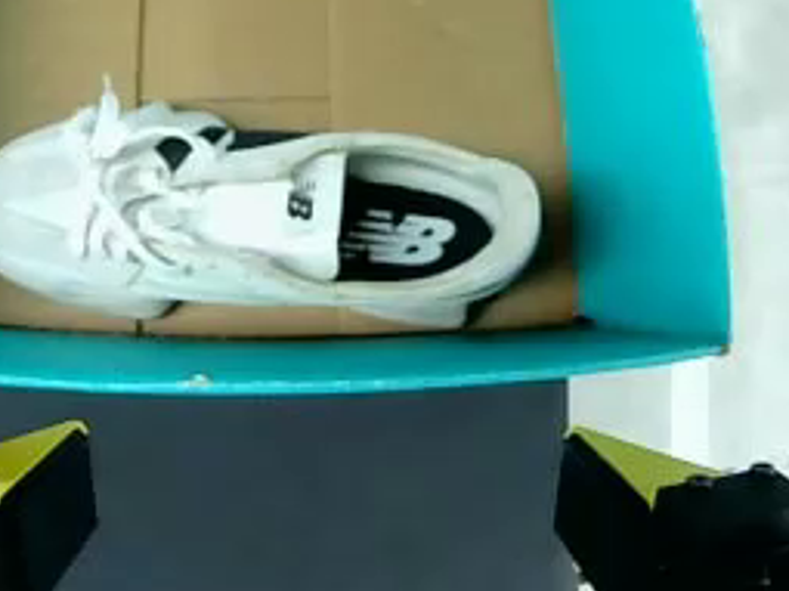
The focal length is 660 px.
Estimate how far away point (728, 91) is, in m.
1.210
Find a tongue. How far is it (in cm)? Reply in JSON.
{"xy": [286, 218], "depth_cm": 26.3}
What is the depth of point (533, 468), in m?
0.357
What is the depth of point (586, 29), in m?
0.336
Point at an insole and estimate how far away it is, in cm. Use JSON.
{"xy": [403, 233], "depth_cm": 32.1}
